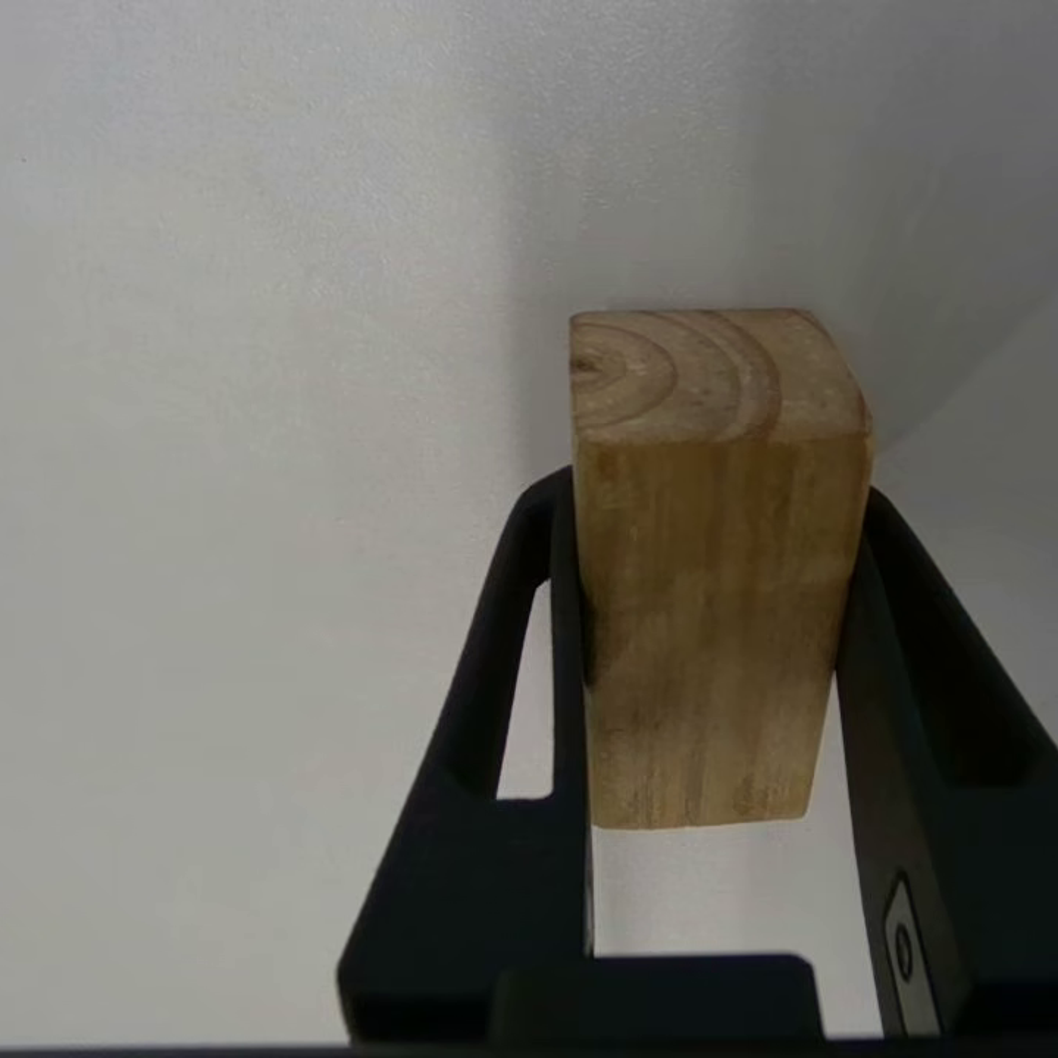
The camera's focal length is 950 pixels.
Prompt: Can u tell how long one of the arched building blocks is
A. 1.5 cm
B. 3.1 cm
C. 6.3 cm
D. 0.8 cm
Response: C

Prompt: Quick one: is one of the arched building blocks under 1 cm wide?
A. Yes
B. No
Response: B

